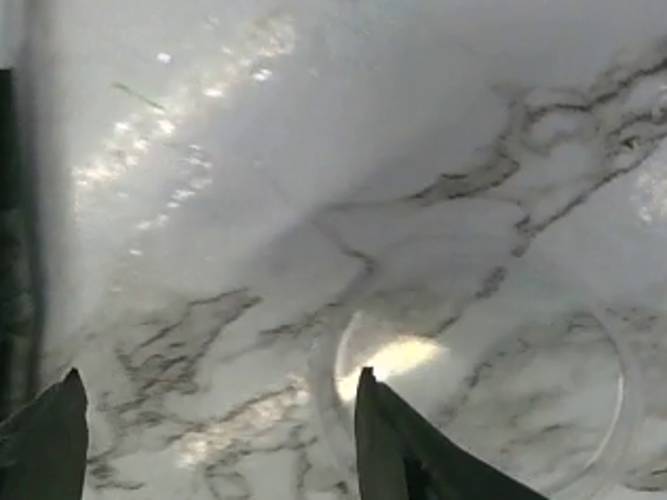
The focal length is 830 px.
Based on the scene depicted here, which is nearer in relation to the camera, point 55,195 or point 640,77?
point 640,77

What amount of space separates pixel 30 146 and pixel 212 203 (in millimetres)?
43

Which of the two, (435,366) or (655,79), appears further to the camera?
(435,366)

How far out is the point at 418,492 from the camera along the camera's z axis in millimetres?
97

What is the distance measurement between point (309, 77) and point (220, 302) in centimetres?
5.3

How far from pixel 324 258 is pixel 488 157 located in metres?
0.039

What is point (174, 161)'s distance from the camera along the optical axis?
0.572 ft

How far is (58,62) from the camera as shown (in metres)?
0.172

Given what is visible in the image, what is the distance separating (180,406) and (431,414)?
59 mm

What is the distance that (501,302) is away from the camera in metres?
0.171

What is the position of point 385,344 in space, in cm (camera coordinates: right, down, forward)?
(1.1, 2.1, 17.9)

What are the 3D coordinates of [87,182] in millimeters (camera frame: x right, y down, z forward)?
(-54, -15, 180)

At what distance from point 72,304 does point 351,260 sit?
0.068m

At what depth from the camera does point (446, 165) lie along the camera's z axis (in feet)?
0.541

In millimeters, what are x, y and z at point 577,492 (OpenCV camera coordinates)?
(52, 53, 182)

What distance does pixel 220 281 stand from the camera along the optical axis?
181mm

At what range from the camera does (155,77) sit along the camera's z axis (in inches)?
6.68

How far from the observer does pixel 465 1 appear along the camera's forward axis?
15.5cm

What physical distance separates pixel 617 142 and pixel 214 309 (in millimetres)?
89

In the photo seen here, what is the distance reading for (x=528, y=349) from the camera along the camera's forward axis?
0.569 feet
